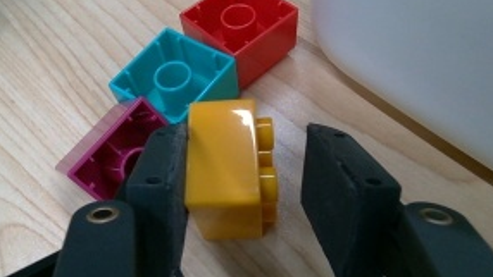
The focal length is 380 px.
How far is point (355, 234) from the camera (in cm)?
7.3
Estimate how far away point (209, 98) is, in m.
0.123
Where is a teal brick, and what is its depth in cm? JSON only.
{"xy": [174, 78], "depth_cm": 13.2}
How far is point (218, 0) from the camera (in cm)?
14.5
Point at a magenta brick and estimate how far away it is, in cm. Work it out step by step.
Location: (111, 155)
Opposite edges: (80, 185), (154, 109)
Apparent size = √((154 - 80)² + (185 - 109)²) = 106 px
Actual size ≈ 3.1 cm
Depth = focal length × actual size / apparent size = 380 × 3.1 / 106 = 11.1 cm
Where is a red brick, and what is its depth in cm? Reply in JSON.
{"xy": [240, 23], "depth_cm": 14.3}
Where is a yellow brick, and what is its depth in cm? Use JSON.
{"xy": [231, 164], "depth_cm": 8.4}
